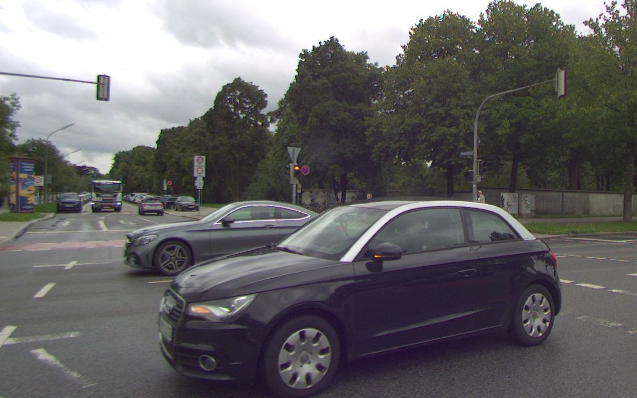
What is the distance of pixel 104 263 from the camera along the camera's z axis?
37.3ft

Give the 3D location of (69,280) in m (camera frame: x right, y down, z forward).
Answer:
(-4.07, 1.29, 8.89)

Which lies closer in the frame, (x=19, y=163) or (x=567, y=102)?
(x=567, y=102)

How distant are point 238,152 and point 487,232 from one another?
67613 millimetres

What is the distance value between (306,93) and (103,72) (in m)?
19.7

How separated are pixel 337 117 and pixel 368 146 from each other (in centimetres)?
354

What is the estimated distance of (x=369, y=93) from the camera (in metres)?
42.8

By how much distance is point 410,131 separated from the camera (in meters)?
35.7

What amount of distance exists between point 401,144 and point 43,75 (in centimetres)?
2083

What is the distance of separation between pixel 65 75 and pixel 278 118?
39.8m

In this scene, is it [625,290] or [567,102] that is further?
[567,102]

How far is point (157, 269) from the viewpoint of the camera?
10.4 m

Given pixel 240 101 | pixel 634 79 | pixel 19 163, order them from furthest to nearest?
pixel 240 101 > pixel 19 163 > pixel 634 79

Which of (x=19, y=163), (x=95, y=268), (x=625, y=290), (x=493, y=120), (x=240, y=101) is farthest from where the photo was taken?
(x=240, y=101)

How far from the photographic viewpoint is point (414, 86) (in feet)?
102

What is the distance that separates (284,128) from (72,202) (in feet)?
71.9

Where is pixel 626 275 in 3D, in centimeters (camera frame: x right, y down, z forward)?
(577, 138, 873)

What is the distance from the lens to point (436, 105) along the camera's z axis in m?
30.7

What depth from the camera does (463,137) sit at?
3519 centimetres

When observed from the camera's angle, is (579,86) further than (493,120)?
No

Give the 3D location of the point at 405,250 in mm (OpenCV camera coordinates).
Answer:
(706, 396, 3942)

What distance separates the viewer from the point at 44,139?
52.8 m

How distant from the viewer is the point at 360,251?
3962 millimetres
